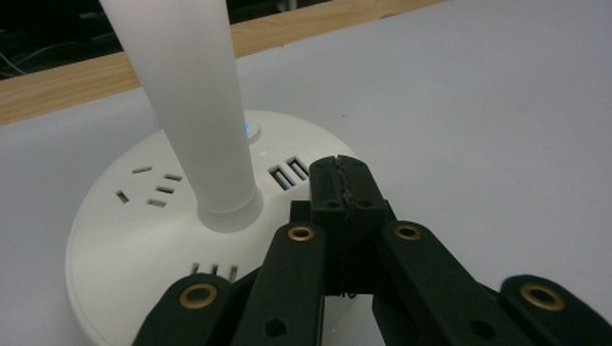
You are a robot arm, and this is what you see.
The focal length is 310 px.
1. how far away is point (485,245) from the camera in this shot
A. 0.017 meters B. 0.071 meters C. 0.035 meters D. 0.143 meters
D
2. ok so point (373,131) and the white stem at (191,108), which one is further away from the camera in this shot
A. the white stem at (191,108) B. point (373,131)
B
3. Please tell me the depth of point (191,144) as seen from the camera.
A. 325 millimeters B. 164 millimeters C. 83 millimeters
C
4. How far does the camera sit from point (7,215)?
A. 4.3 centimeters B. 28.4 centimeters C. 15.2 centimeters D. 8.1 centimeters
C
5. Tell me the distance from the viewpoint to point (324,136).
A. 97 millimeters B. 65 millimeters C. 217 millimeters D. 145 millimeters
D
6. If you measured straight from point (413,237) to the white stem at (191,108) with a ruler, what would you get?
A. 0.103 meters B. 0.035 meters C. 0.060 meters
C
